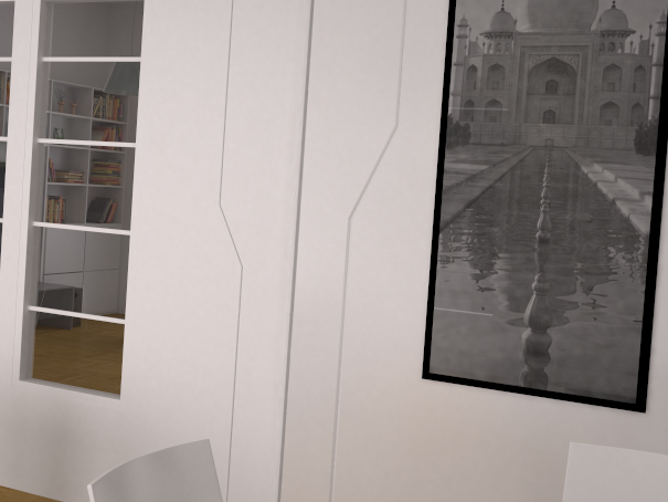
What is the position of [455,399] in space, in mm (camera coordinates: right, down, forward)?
(445, 546, 3663)

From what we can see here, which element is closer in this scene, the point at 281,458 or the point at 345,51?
the point at 345,51

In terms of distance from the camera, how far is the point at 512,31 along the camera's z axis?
352cm

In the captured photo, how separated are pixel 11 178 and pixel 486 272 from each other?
7.94ft

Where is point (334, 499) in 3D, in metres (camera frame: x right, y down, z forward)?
(0.00, 0.97, 3.87)

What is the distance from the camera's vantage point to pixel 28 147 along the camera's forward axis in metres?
4.63

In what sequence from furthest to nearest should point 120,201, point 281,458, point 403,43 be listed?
point 120,201
point 281,458
point 403,43

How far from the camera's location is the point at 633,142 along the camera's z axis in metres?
3.37

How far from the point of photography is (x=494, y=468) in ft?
11.9

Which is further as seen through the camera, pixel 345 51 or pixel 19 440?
pixel 19 440

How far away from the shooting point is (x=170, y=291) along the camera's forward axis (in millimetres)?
4333

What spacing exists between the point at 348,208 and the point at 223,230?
0.68 metres

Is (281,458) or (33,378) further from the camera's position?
(33,378)

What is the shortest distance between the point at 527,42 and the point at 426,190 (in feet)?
2.10

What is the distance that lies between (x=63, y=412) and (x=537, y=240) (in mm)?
2406

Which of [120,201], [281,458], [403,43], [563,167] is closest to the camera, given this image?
[563,167]

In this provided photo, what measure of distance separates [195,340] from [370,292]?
93 cm

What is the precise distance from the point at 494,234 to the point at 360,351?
0.69 meters

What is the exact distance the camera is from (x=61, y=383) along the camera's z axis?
4.64 meters

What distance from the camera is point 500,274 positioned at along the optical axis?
3.56m

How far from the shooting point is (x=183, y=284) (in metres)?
4.31

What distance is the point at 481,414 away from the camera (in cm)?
363

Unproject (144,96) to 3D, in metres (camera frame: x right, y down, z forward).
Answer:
(-0.86, -0.70, 4.36)
